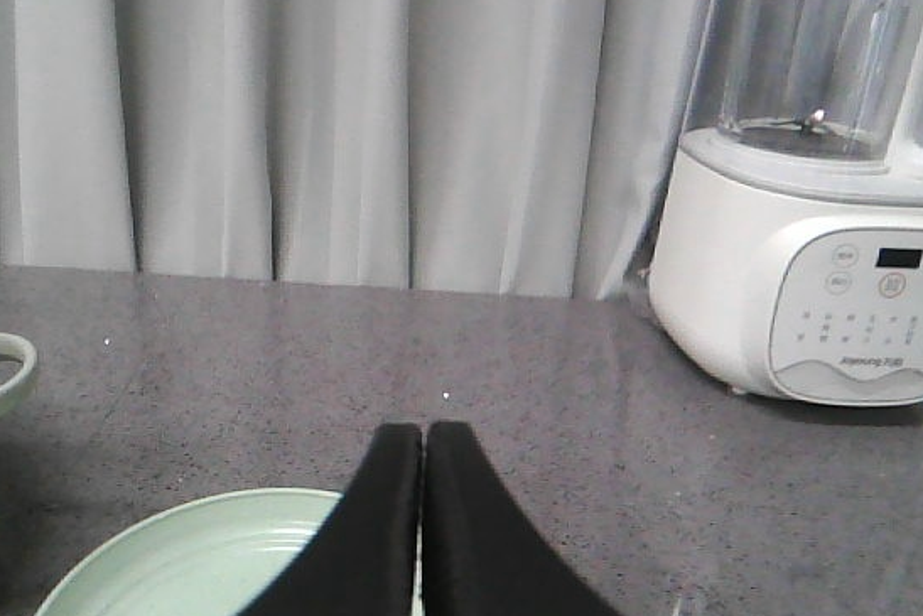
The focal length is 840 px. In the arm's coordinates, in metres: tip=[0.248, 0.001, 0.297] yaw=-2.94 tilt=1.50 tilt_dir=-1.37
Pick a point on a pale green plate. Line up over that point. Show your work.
Pale green plate: pixel (174, 606)
Where the gripper would land: below the picture
Offset right in the picture ≈ -0.097 m
Offset up in the picture ≈ 0.198 m
Picture right, in the arm's axes = (cos(yaw), sin(yaw)) = (cos(-2.94), sin(-2.94)) = (-0.980, -0.200)
Picture up, in the arm's axes = (-sin(yaw), cos(yaw)) = (0.200, -0.980)
Move = offset right × picture right + offset up × picture up = -0.097 × (-0.980, -0.200) + 0.198 × (0.200, -0.980) = (0.135, -0.175) m
New position = tip + move = (0.248, 0.001) + (0.135, -0.175) = (0.383, -0.174) m
Length of the move = √(0.135² + (-0.175)²) = 0.221 m
Lined up to begin with (within 0.02 m)? 0.221 ≥ 0.02, so no
